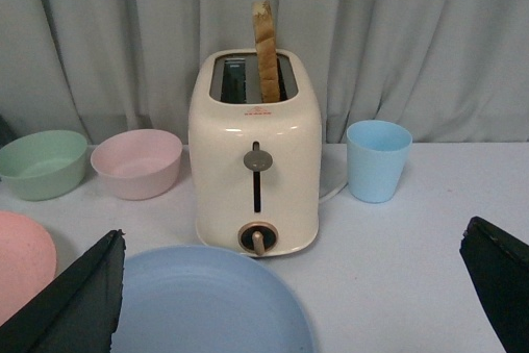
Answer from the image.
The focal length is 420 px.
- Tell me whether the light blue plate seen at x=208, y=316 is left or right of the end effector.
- For the light blue plate seen at x=208, y=316, it's left.
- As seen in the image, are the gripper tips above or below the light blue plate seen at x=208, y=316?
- The gripper tips appear above the light blue plate seen at x=208, y=316 in the image.
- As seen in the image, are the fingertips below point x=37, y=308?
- No.
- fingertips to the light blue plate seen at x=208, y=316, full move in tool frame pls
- The hand-frame displacement from the fingertips to the light blue plate seen at x=208, y=316 is 4.0 cm to the left, 25.9 cm down and 17.0 cm forward.
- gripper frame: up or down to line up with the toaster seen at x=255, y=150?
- To aim directly at the toaster seen at x=255, y=150, the end effector must shift, in its own frame, down.
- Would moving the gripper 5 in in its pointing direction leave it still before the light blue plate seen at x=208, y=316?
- yes
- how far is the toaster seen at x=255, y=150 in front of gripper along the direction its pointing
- About 23.1 cm, forward only.
